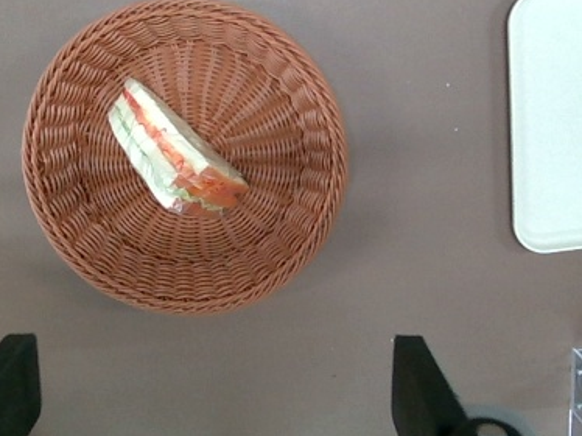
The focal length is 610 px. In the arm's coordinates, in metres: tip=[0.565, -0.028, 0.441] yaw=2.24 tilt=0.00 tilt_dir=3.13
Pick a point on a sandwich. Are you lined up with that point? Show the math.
Sandwich: pixel (171, 151)
Where the gripper would land: (249, 133)
Error right in the picture ~ -0.061 m
Error up in the picture ~ -0.001 m
Picture right, in the arm's axes = (cos(yaw), sin(yaw)) = (cos(2.24), sin(2.24)) = (-0.620, 0.784)
Picture up, in the arm's axes = (-sin(yaw), cos(yaw)) = (-0.784, -0.620)
Move = error right * picture right + error up * picture up = -0.061 * (-0.620, 0.784) + (-0.001) * (-0.784, -0.620) = (0.039, -0.047) m
Goal = tip + move = (0.565, -0.028) + (0.039, -0.047) = (0.604, -0.075) m
Length of the move = sqrt(0.039**2 + (-0.047)**2) = 0.061 m
Lined up (within 0.02 m)? 0.061 >= 0.02, so no
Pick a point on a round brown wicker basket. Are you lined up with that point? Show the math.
Round brown wicker basket: pixel (75, 221)
Where the gripper would land: (249, 133)
Error right in the picture ~ -0.168 m
Error up in the picture ~ -0.080 m
Picture right, in the arm's axes = (cos(yaw), sin(yaw)) = (cos(2.24), sin(2.24)) = (-0.620, 0.784)
Picture up, in the arm's axes = (-sin(yaw), cos(yaw)) = (-0.784, -0.620)
Move = error right * picture right + error up * picture up = -0.168 * (-0.620, 0.784) + (-0.080) * (-0.784, -0.620) = (0.167, -0.082) m
Goal = tip + move = (0.565, -0.028) + (0.167, -0.082) = (0.732, -0.110) m
Length of the move = sqrt(0.167**2 + (-0.082)**2) = 0.186 m
Lined up (within 0.02 m)? 0.186 >= 0.02, so no
